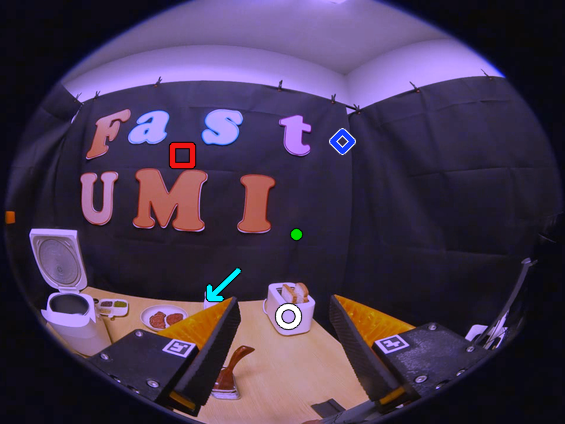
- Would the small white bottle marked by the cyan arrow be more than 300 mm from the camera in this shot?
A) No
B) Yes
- B
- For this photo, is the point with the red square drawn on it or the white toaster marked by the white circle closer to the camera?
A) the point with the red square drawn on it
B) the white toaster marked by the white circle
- B
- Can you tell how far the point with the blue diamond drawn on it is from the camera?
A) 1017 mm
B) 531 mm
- A
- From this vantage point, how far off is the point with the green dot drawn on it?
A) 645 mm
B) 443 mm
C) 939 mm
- C
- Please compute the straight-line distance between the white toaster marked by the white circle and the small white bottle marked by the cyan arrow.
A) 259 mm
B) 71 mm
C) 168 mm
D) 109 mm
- A
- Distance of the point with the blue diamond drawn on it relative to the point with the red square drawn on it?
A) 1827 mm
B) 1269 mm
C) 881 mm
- C
